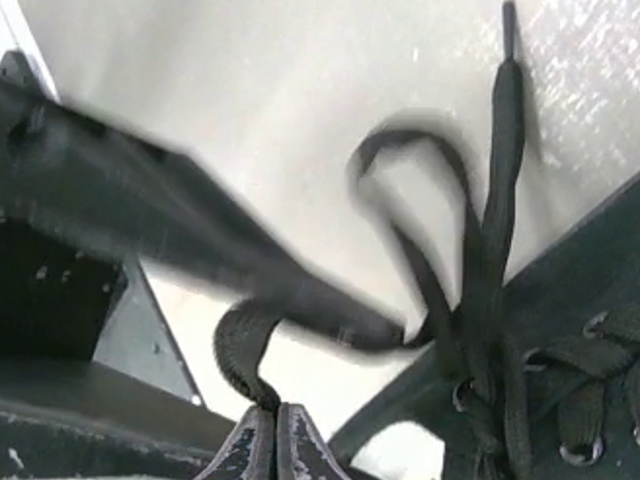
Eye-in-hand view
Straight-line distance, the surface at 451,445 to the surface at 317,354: 5.3 inches.
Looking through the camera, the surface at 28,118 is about 5.1 inches away.
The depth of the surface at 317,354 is 12.1 inches.
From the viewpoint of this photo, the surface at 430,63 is 10.6 inches away.
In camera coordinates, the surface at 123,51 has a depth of 16.2 inches.
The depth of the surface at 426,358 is 8.5 inches.
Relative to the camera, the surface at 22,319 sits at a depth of 6.8 inches.
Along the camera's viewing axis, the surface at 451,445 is 6.9 inches out.
